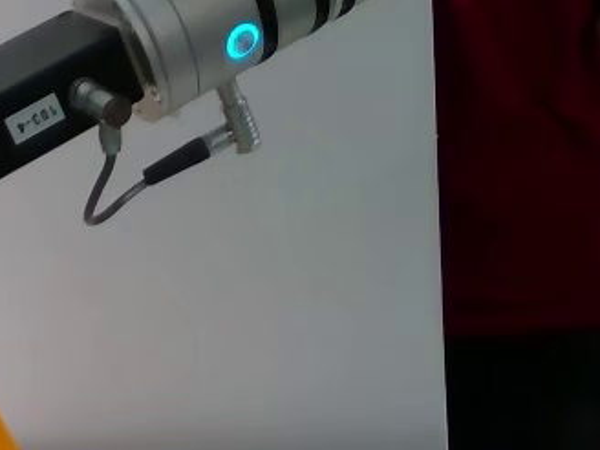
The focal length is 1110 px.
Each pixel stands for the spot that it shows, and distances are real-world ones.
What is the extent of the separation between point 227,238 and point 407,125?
0.514 feet

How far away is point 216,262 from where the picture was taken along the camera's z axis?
0.83 metres

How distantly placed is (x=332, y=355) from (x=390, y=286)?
6.8 cm

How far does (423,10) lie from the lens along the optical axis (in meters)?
0.81

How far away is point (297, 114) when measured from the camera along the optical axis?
0.82 metres

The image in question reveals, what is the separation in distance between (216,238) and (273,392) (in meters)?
0.12

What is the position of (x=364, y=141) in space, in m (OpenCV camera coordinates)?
(0.048, -0.061, 0.814)

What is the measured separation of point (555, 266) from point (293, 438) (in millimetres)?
371

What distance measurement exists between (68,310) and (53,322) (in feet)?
0.05

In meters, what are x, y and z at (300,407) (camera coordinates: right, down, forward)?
(0.001, 0.135, 0.832)

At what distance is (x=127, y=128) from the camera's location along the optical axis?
2.726 ft

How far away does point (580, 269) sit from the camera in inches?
42.66

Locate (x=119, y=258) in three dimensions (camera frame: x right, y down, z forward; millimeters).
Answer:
(-136, 26, 839)

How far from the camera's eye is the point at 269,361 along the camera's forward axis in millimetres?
832

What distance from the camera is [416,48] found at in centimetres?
80.8

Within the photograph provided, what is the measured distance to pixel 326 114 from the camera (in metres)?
0.82

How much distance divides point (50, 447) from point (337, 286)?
9.93 inches

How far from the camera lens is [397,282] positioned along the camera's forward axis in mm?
819
